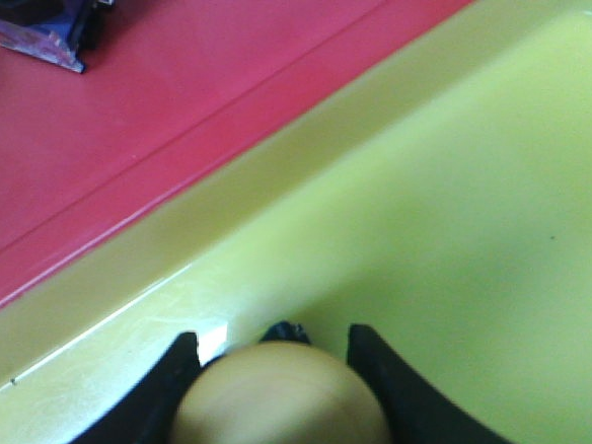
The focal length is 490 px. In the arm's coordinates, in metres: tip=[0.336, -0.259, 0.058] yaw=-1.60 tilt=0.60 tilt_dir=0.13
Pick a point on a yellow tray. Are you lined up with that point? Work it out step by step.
Yellow tray: at (421, 208)
Spot straight below the gripper: (280, 367)
Gap right in the picture ≈ 0.046 m
Gap up in the picture ≈ 0.049 m
Picture right, in the arm's axes = (cos(yaw), sin(yaw)) = (cos(-1.60), sin(-1.60)) = (-0.029, -1.000)
Picture up, in the arm's axes = (-sin(yaw), cos(yaw)) = (1.000, -0.029)
Move = gap right × picture right + gap up × picture up = 0.046 × (-0.029, -1.000) + 0.049 × (1.000, -0.029) = (0.048, -0.047) m
New position = tip + move = (0.336, -0.259) + (0.048, -0.047) = (0.384, -0.306) m
Length of the move = √(0.048² + (-0.047)²) = 0.067 m
Lined up (within 0.02 m)? 0.067 ≥ 0.02, so no
